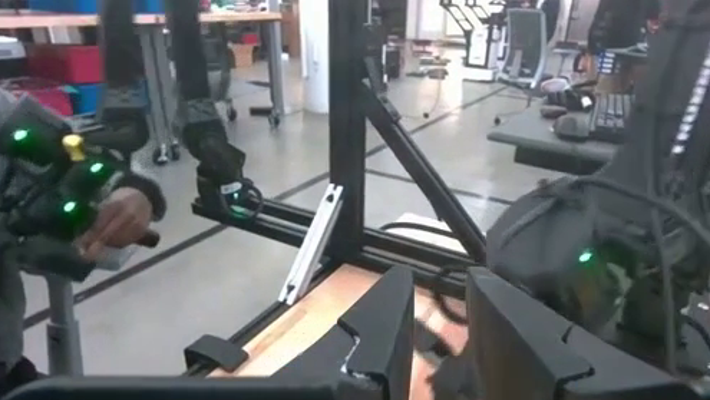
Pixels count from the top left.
Between the surface at (560, 376) and the surface at (442, 129), how much farther out is the latter? No need to be exact. Spell it out.
Four hundred ten centimetres.
Between the surface at (218, 273) and the surface at (429, 7), how much farther out is the latter? No need to be exact. Spell it out.
Two hundred fifty-two centimetres.
Between the surface at (497, 320) and the surface at (270, 73), how much farther out is the latter? No need to be exact. Spell it out.
Four hundred twenty centimetres.
Now find how far the surface at (497, 320) is from the surface at (664, 228). No need to be exact. Spell it out.
Thirty centimetres.
I want to know how far the surface at (664, 228) is from the camera. No need to be exact. Spell it out.
Thirty-one centimetres.
The surface at (218, 273) is how far from the surface at (560, 376)? No need to be exact. Spell it out.
Two hundred nineteen centimetres.
